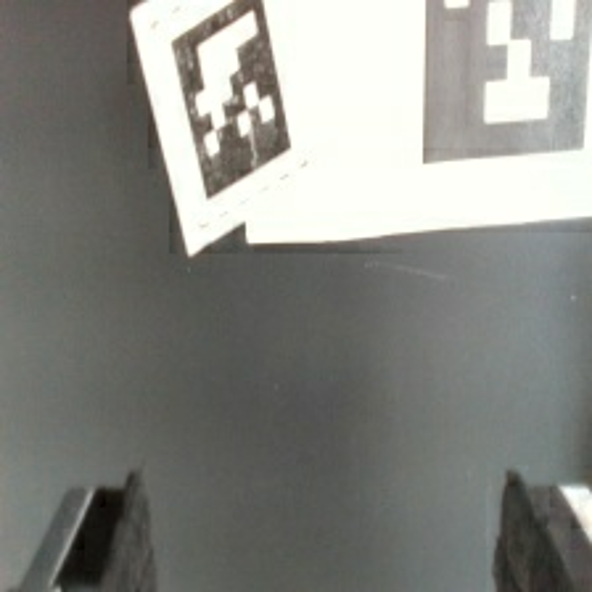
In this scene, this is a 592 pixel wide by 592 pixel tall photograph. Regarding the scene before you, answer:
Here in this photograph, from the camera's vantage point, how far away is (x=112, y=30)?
0.115m

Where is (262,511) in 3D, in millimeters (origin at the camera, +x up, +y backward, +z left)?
(-41, -138, 12)

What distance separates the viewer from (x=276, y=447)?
135mm

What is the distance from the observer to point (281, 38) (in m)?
0.088

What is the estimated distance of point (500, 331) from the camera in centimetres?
13.1

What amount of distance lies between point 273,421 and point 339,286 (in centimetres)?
3.2

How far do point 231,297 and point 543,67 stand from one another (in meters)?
0.098

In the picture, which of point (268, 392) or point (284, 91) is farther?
point (268, 392)

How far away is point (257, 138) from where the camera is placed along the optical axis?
0.091 metres

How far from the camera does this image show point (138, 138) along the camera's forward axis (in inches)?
4.71

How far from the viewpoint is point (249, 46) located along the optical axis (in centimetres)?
8.8

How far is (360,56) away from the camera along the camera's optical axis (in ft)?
0.387

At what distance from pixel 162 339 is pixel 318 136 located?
59 millimetres

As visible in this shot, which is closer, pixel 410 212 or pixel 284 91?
pixel 284 91

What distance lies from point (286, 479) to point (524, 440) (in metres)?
0.078

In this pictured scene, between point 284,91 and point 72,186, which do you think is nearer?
point 284,91

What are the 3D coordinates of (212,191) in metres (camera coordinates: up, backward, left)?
(0.012, -0.092, 0.019)

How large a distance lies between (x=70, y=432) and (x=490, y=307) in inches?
5.24

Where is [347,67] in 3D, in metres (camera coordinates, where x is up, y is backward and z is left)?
(0.036, -0.118, -0.013)

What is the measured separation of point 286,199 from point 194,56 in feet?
0.136

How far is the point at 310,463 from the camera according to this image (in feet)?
0.446
